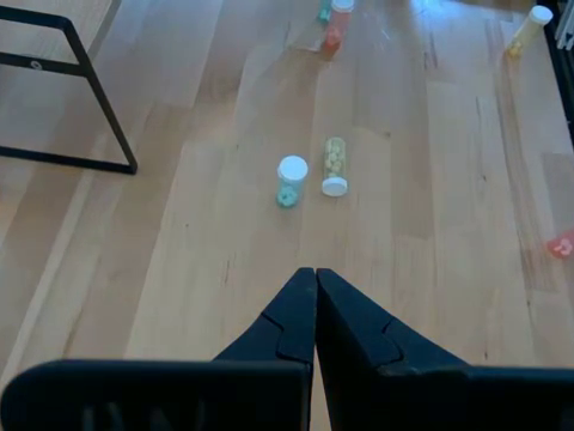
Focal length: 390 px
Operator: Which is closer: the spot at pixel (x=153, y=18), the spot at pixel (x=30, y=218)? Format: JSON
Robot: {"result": "spot at pixel (x=30, y=218)"}
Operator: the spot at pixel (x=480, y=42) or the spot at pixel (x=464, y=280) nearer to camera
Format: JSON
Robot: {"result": "spot at pixel (x=464, y=280)"}
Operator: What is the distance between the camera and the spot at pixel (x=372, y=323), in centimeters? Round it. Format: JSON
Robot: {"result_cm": 7}
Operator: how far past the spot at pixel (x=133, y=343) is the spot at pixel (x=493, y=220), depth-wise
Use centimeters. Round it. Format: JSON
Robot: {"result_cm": 10}
